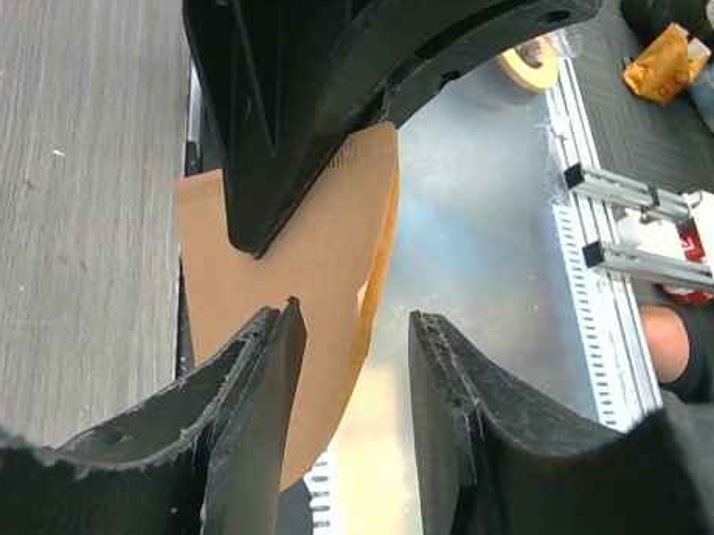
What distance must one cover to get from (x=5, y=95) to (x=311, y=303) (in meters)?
0.402

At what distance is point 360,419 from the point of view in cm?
51.7

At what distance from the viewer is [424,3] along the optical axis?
0.120 meters

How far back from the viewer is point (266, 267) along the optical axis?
188 millimetres

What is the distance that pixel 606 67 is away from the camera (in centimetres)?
279.5

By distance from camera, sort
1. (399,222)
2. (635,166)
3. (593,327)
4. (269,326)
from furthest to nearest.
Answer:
(635,166), (593,327), (399,222), (269,326)

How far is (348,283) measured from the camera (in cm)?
16.8

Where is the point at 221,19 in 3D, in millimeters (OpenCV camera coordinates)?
(-38, -70, 169)

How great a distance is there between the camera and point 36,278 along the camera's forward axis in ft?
1.389

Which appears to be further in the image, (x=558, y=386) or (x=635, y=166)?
(x=635, y=166)

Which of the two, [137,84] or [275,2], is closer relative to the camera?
[275,2]

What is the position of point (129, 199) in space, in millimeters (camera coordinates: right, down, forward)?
(-179, -54, 480)

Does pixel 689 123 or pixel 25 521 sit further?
pixel 689 123

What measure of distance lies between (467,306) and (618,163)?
7.121 feet

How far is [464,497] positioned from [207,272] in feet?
0.480

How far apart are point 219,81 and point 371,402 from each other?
39.6 cm

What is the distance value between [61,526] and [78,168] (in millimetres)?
479

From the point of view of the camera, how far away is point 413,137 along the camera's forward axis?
0.679m

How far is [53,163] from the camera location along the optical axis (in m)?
0.458

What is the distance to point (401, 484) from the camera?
514 mm

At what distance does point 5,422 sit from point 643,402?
65.9 cm

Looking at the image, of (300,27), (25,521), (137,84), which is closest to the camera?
(25,521)

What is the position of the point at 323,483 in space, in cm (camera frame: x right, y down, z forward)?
(-2.6, 16.8, 47.9)
